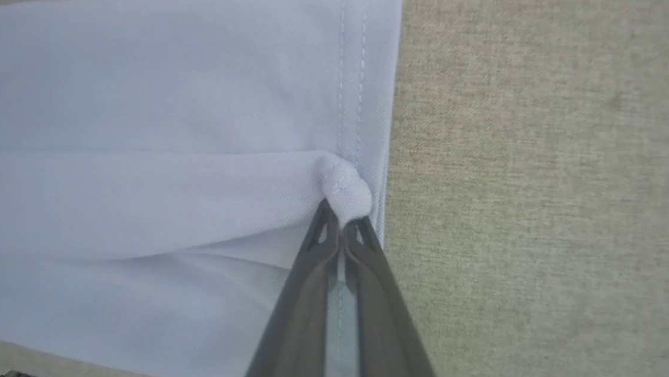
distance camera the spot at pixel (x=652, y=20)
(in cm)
9.4 centimeters
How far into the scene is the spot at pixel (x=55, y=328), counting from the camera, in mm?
142 millimeters
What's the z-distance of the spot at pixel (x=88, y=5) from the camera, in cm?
11.5 centimeters
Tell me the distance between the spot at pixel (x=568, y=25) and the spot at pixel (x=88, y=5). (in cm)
18.5 centimeters
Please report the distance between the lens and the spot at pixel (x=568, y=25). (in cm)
9.6 centimeters
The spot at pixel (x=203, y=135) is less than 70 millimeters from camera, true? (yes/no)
No
